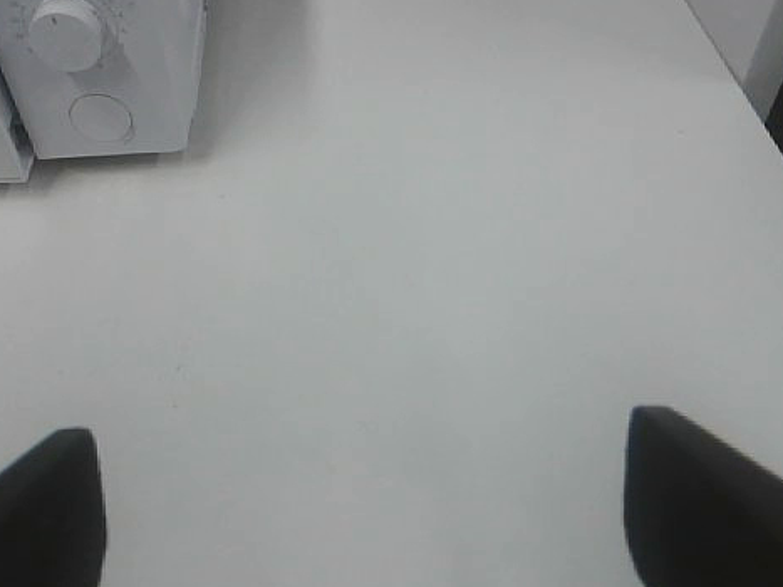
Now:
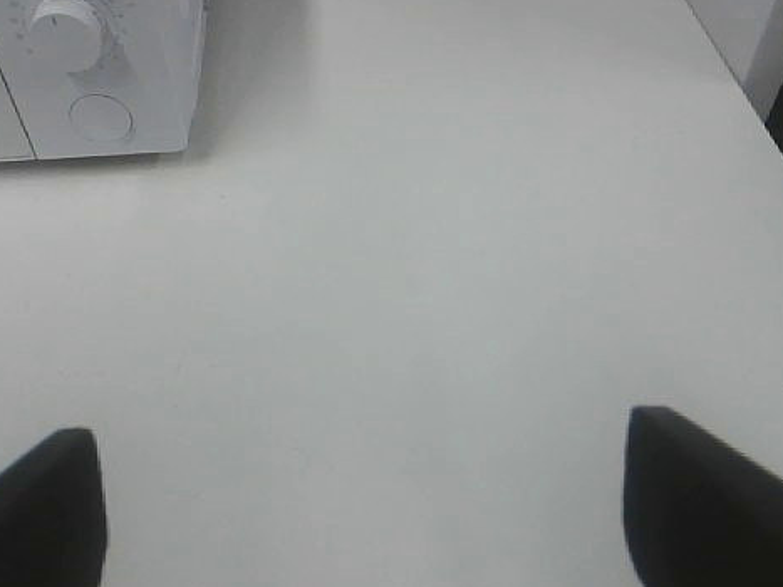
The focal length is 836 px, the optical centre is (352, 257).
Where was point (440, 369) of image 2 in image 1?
[440, 370]
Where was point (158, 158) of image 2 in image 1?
[157, 158]
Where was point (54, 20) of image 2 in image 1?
[54, 20]
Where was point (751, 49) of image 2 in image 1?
[751, 49]
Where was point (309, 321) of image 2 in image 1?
[309, 321]
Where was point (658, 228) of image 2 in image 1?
[658, 229]
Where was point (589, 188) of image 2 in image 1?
[589, 188]
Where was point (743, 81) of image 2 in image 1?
[743, 81]
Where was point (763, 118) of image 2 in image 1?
[763, 118]
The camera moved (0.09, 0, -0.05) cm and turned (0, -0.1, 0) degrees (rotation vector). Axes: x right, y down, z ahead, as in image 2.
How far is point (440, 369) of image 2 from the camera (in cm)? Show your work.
In image 1: (440, 370)
Lens distortion: small
Corrected for the turn = (440, 370) rotated by (0, 0.1, 0) degrees = (441, 370)
Parallax in x = 441 − 440 = 1 px, too small to triangulate
Depth by eye ≈ 42.6 cm
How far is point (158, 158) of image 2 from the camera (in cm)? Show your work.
In image 1: (157, 158)
Lens distortion: small
Corrected for the turn = (157, 158) rotated by (0, 0.1, 0) degrees = (159, 158)
Parallax in x = 159 − 158 = 1 px, too small to triangulate
Depth by eye ≈ 54.0 cm
